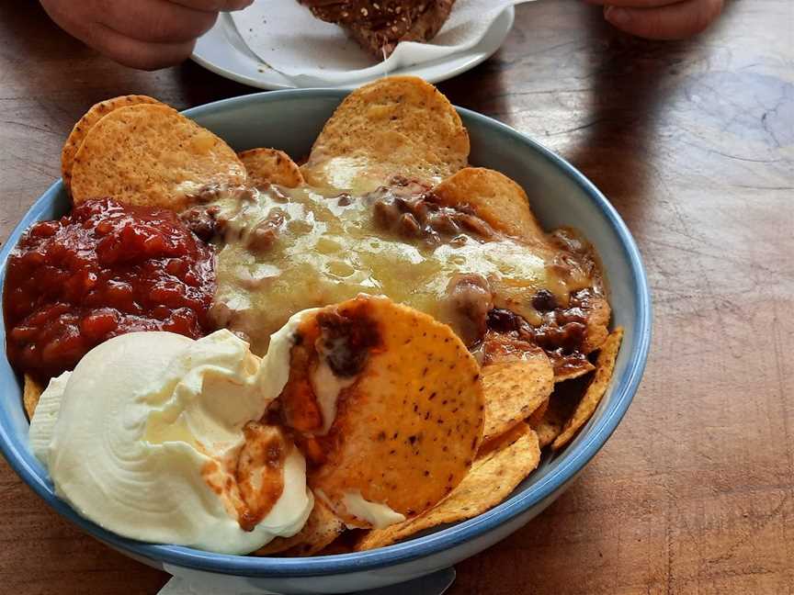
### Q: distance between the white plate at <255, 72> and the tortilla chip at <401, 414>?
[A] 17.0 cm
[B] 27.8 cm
[B] 27.8 cm

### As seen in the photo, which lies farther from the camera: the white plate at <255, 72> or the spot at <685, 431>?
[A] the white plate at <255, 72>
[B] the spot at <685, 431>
[A] the white plate at <255, 72>

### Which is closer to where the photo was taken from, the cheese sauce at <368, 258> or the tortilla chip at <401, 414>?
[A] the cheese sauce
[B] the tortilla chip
[B] the tortilla chip

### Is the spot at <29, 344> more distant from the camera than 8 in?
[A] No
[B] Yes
[B] Yes

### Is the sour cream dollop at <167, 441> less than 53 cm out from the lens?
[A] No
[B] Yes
[B] Yes

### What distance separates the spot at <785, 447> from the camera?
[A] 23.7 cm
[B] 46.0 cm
[B] 46.0 cm

